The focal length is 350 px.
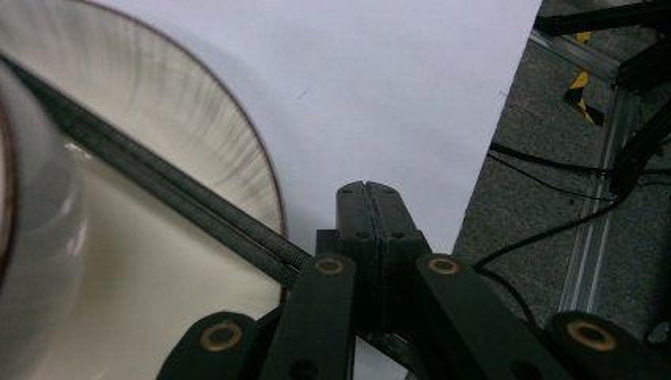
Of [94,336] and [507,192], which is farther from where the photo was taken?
[507,192]

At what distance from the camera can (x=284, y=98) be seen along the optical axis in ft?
0.49

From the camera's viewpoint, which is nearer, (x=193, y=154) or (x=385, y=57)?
(x=193, y=154)

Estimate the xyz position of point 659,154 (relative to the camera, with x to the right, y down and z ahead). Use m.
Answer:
(0.929, -0.101, 0.979)

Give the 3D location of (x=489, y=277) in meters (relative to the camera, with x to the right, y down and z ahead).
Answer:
(0.370, 0.211, 0.819)

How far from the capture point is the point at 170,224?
126 millimetres

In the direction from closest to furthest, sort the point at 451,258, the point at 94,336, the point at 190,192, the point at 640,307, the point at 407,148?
the point at 451,258
the point at 190,192
the point at 94,336
the point at 407,148
the point at 640,307

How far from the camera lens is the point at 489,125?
0.537 ft

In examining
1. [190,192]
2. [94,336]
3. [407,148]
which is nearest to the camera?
[190,192]

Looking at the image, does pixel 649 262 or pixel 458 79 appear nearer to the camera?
pixel 458 79

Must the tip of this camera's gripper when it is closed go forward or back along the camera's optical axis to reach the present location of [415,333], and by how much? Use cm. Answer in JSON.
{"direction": "back", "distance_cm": 3.7}

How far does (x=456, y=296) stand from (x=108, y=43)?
13.6cm

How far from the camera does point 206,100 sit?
0.12m

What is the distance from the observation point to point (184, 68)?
0.386 ft

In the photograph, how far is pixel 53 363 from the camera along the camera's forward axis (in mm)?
111

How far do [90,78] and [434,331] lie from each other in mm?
141

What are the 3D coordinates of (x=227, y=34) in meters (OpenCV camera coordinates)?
(-0.049, -0.070, 0.154)

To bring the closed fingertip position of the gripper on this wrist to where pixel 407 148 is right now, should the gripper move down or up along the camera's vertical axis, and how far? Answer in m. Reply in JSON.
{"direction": "up", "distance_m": 0.025}

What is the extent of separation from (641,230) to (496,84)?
1073 millimetres

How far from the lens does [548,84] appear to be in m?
0.99

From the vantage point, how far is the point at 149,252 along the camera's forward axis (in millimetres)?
124

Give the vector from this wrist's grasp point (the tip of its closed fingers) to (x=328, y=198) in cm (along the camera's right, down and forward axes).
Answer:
(-1.2, -0.3, 3.0)

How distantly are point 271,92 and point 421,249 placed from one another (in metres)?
0.10

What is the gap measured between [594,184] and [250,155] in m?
1.09

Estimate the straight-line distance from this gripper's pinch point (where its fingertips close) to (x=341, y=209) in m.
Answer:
0.02

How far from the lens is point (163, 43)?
4.58 inches

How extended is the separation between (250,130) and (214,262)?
0.05 metres
